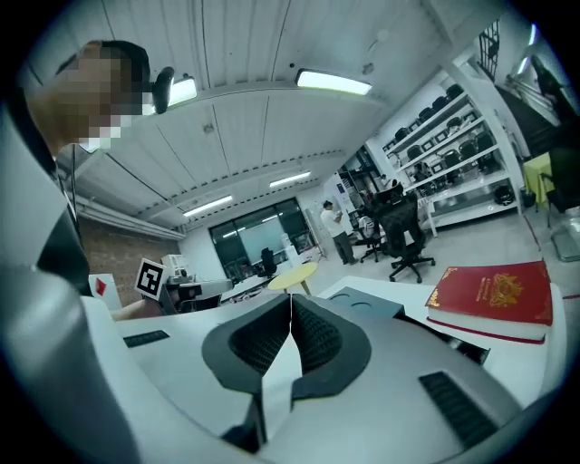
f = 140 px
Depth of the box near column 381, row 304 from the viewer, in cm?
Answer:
about 27.7 centimeters
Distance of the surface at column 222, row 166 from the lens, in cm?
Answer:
about 241.6 centimeters
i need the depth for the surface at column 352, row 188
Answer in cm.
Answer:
about 548.0 centimeters
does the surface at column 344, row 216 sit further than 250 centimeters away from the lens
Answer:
yes
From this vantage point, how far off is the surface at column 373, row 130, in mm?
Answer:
about 2627 millimeters
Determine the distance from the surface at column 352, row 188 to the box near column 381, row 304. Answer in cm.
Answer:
about 602.7 centimeters
